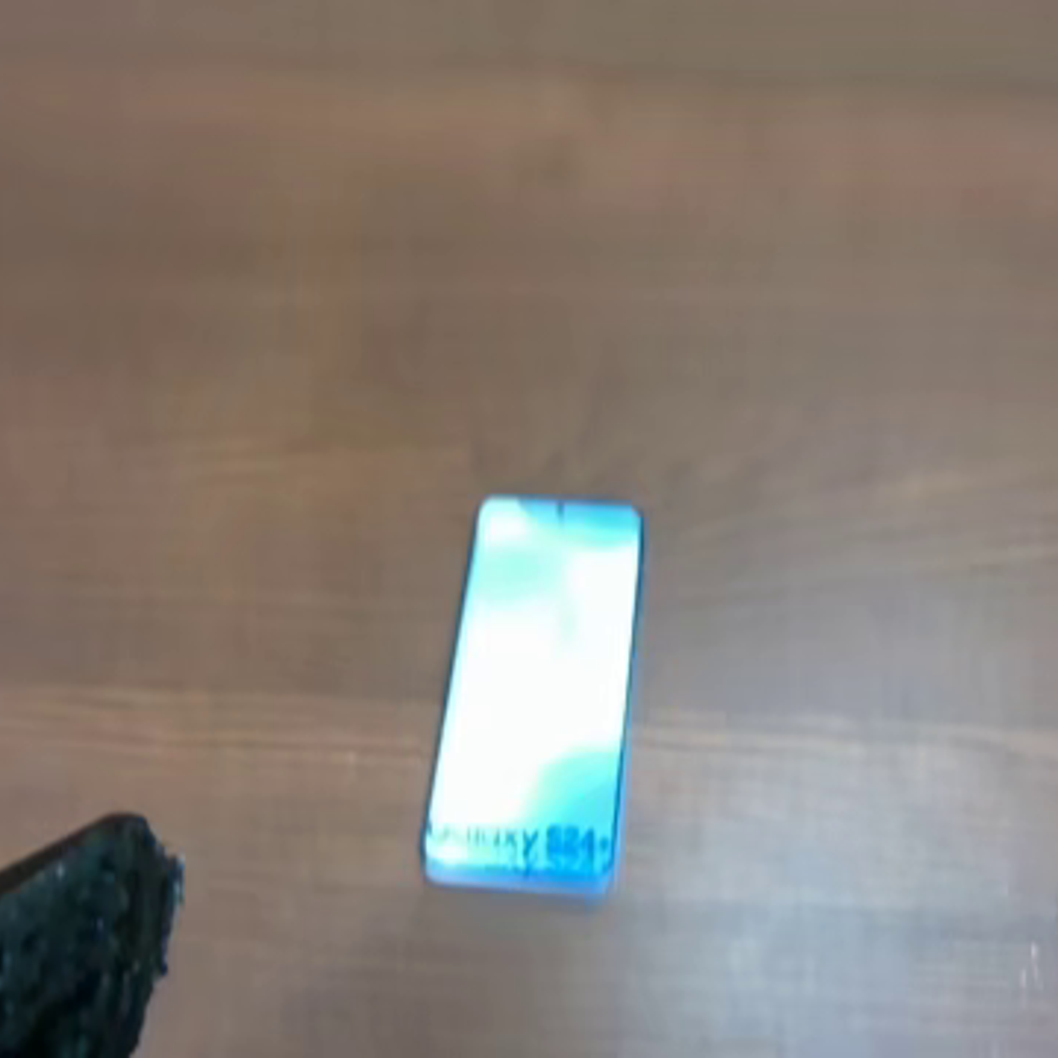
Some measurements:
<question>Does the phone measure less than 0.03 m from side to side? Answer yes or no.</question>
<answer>no</answer>
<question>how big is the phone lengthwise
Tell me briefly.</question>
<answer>Roughly 0.162 m at its longest.</answer>
